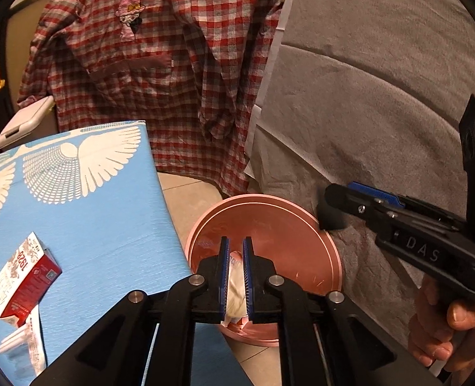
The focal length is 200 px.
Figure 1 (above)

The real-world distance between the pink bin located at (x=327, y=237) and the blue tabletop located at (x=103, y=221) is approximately 34.4 cm.
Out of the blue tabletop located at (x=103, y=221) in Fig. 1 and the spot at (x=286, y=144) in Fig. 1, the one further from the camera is the spot at (x=286, y=144) in Fig. 1.
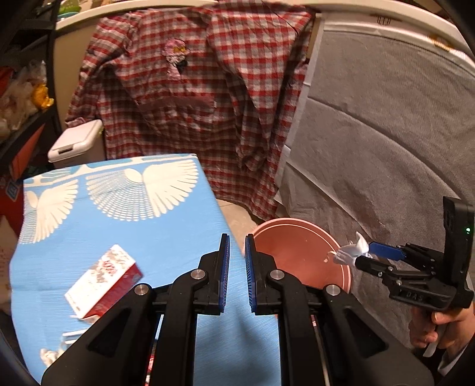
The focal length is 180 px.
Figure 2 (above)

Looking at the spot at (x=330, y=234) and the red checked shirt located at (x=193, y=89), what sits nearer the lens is the spot at (x=330, y=234).
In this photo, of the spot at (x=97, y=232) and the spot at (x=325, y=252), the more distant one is the spot at (x=325, y=252).
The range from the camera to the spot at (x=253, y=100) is 43.3 cm.
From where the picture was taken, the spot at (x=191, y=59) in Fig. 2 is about 44.7 cm away.
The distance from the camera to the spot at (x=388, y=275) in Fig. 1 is 21.4 cm.
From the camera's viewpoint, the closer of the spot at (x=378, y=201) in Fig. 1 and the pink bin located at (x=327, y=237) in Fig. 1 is the spot at (x=378, y=201) in Fig. 1.
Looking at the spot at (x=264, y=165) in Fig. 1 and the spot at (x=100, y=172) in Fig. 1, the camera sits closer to the spot at (x=100, y=172) in Fig. 1.
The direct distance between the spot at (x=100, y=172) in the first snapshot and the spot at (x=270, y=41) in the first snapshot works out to 41.1 cm.
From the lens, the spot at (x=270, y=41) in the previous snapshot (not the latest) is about 32.1 cm away.
